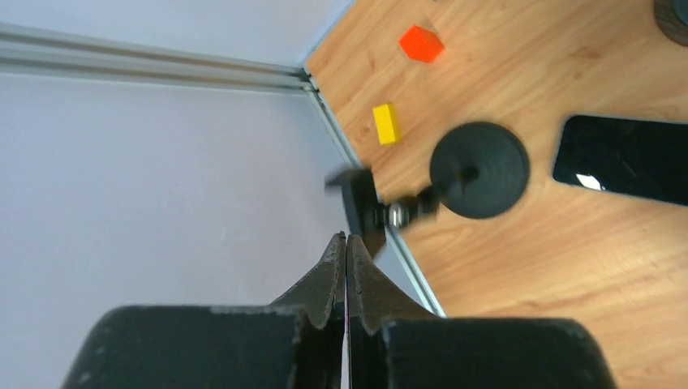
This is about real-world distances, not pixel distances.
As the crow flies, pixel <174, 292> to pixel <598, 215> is 41.5 cm.
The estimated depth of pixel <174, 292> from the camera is 31.9 cm.
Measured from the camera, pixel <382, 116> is 46.5 cm away.
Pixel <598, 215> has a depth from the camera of 34.8 cm.
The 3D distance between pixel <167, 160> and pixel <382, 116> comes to 26.4 cm.
